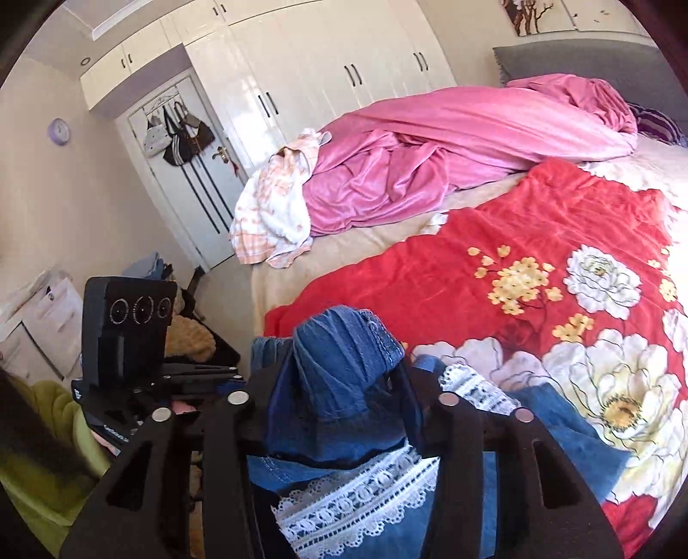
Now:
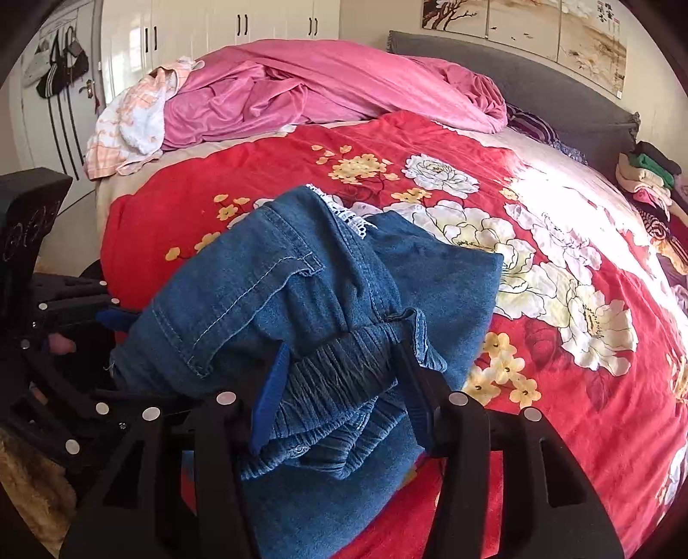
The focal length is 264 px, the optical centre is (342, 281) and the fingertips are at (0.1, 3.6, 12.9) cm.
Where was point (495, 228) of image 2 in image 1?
[649, 366]
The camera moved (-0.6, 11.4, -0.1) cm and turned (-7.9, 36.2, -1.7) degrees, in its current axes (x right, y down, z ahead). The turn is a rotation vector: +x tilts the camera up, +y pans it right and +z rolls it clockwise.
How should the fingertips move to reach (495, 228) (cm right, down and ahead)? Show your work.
In image 1: (649, 366)
Lens distortion: too large to triangulate
Depth by eye ≈ 24.5 cm
Right of the camera ≈ 16.5 cm
Down from the camera ≈ -5.7 cm
From the fingertips = (right, down, depth) − fingertips = (16.5, -5.7, 24.5) − (0.1, 3.6, 12.9) = (16.4, -9.3, 11.6) cm
Is that point where the fingertips would close? no
